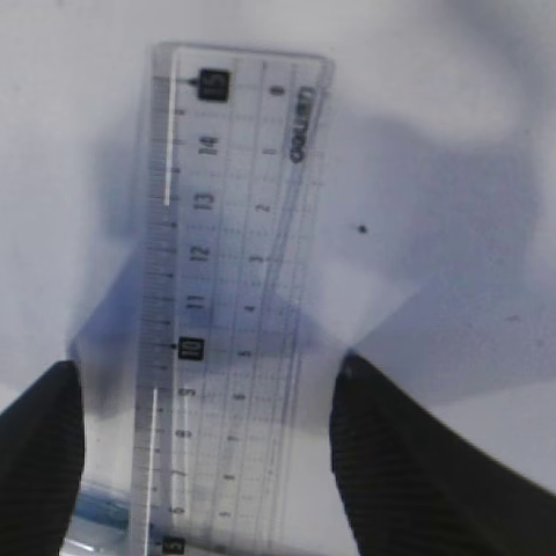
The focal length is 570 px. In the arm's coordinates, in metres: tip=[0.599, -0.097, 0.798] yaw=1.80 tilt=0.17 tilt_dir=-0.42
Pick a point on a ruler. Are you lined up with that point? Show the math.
Ruler: pixel (236, 115)
Where the gripper would land: (204, 375)
Offset right in the picture: about 0.005 m
Offset up in the picture: about 0.055 m
Picture right, in the arm's axes = (cos(yaw), sin(yaw)) = (cos(1.80), sin(1.80)) = (-0.227, 0.974)
Picture up, in the arm's axes = (-sin(yaw), cos(yaw)) = (-0.974, -0.227)
Move = offset right * picture right + offset up * picture up = 0.005 * (-0.227, 0.974) + 0.055 * (-0.974, -0.227) = (-0.055, -0.008) m
New position = tip + move = (0.599, -0.097) + (-0.055, -0.008) = (0.544, -0.105) m
Distance to move = sqrt((-0.055)^2 + (-0.008)^2) = 0.056 m
Lined up (within 0.02 m)? 0.056 >= 0.02, so no
